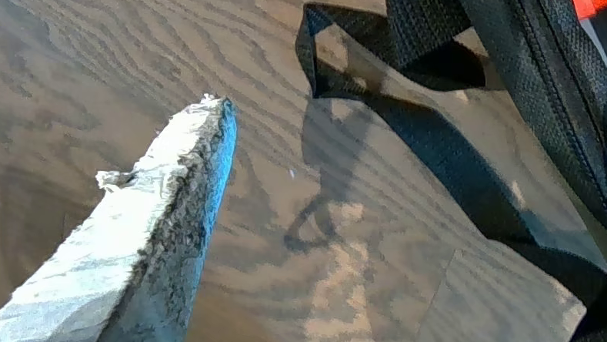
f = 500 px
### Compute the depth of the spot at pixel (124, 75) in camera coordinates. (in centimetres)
38.2 cm

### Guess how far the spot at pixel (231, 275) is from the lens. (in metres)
0.395 m

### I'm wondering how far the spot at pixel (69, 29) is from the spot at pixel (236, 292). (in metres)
0.231 m

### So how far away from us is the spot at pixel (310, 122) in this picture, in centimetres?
32.3 cm

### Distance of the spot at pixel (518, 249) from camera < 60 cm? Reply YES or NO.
YES

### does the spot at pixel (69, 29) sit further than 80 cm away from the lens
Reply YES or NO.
NO

